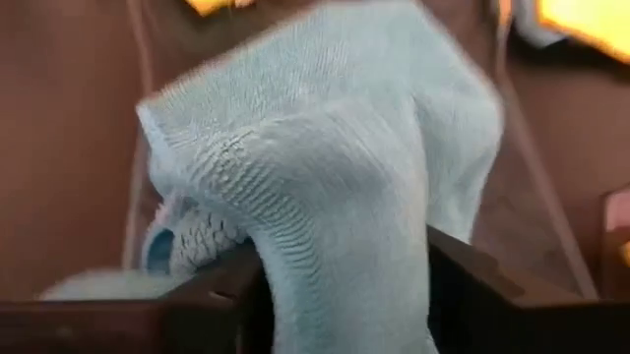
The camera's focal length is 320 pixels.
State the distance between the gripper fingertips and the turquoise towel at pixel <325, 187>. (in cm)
approx. 3.7 cm
